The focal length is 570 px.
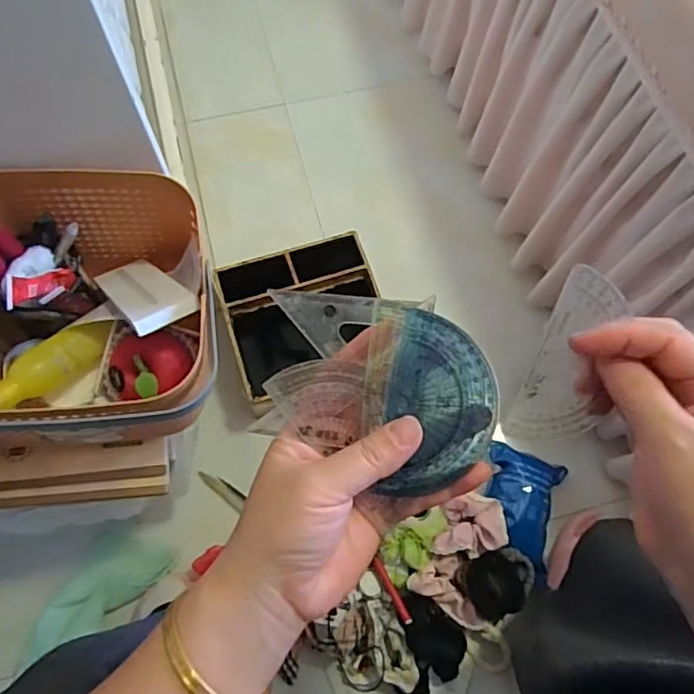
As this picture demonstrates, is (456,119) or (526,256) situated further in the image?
(456,119)

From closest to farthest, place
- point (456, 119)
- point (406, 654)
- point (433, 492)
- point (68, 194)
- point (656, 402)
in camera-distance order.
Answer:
point (656, 402), point (433, 492), point (68, 194), point (406, 654), point (456, 119)

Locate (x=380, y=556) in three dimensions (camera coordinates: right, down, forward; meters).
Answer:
(0.043, 0.264, 0.716)

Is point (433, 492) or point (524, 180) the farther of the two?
point (524, 180)

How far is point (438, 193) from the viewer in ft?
3.185

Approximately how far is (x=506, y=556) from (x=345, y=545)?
1.584ft

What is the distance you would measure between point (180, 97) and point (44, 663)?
3.085 ft

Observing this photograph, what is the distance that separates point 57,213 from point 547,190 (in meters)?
0.629

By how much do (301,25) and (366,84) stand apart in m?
0.191

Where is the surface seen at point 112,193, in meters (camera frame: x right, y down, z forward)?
(-0.233, -0.152, 0.564)

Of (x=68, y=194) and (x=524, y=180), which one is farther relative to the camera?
(x=524, y=180)

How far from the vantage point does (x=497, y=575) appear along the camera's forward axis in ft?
2.208

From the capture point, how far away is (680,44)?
53.3 cm

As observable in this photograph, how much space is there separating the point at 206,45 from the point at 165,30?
92mm

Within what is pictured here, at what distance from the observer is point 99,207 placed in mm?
573

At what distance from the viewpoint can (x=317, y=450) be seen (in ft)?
0.940

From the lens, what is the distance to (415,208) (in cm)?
96.6

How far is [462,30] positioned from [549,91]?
27.1 centimetres

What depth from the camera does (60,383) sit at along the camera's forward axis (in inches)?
21.92

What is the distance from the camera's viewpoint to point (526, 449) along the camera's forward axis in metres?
0.812

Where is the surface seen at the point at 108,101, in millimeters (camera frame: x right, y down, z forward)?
(-238, -245, 567)

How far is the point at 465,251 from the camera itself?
93.5 centimetres

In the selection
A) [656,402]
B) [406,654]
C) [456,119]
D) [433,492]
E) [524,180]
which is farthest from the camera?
[456,119]
